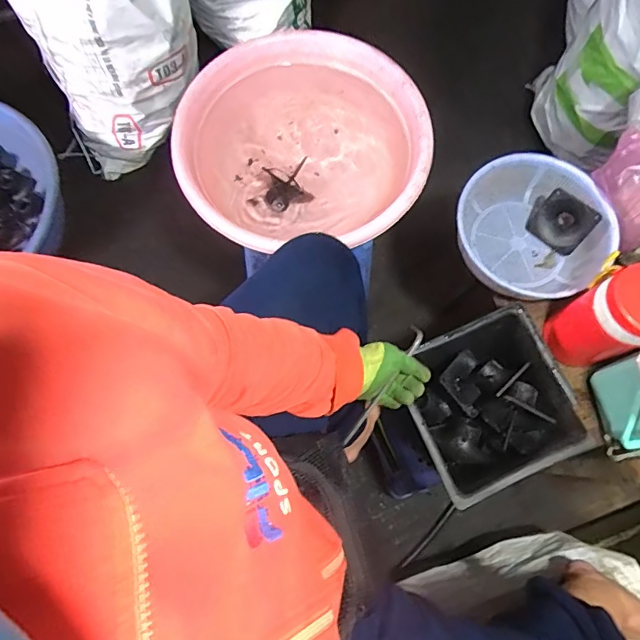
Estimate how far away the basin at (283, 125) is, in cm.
82.7
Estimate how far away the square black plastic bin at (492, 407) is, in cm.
76.7
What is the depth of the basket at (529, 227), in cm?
81.0
